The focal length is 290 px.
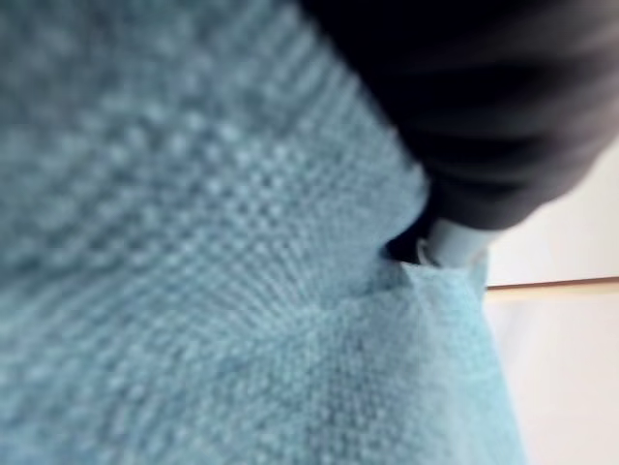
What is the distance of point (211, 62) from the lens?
36 mm

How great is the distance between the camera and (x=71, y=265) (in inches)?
1.43

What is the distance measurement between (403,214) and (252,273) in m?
0.036

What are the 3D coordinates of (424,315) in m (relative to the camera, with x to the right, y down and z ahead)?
(0.026, 0.018, 0.071)

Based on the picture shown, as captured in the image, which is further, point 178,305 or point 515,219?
point 515,219

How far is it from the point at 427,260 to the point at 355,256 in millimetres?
25

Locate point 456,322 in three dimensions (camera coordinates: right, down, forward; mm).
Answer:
(36, 21, 76)

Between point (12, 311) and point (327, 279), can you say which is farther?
point (327, 279)

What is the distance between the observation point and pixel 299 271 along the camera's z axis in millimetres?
55

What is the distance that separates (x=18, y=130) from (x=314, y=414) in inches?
2.23

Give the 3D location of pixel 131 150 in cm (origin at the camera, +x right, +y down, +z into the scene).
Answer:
(-2.2, -1.1, 3.5)

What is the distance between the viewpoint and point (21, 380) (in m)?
0.033

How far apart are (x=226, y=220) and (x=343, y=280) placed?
0.032 m

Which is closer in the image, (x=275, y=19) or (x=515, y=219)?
(x=275, y=19)

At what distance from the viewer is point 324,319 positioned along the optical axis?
0.065m

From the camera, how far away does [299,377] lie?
0.055 m

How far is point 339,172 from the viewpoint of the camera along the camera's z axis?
0.049 m

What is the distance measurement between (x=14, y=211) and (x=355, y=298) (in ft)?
0.197

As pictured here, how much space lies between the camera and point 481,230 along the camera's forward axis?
6.7cm

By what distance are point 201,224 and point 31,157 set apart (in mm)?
19

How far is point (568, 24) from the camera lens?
35mm
